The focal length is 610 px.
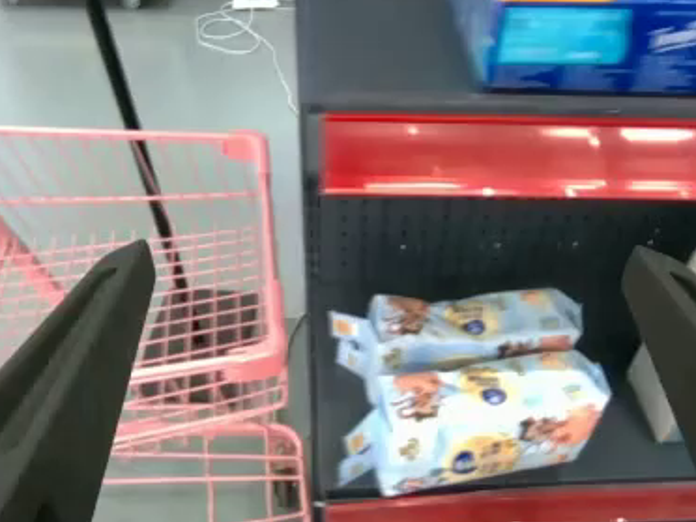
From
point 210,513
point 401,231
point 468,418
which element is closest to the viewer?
point 468,418

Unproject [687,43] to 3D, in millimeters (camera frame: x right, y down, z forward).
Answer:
(162, -103, 300)

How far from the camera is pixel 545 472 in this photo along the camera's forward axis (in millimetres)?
612

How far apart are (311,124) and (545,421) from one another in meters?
0.374

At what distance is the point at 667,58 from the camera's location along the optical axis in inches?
12.00

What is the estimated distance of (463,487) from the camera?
597mm

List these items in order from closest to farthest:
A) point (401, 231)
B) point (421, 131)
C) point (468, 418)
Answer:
point (421, 131), point (468, 418), point (401, 231)

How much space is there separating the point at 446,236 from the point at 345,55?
16.78 inches

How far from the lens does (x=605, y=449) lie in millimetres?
633

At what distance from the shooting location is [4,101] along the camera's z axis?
200.7 centimetres

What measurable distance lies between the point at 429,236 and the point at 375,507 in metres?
0.320

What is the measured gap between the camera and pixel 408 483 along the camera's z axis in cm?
56.4

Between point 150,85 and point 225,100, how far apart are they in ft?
0.888

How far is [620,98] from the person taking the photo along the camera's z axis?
316 millimetres

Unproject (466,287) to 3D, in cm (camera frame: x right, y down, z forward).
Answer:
(15.5, 3.5, 80.7)

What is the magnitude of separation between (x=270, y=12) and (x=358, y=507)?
86.88 inches

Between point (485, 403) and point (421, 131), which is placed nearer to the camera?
point (421, 131)

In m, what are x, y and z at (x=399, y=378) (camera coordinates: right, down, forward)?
(0.048, 0.110, 0.571)

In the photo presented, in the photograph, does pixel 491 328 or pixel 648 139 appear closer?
pixel 648 139

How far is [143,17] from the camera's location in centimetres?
234.5

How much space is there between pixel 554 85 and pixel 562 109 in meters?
0.014

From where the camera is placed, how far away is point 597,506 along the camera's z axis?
0.612m
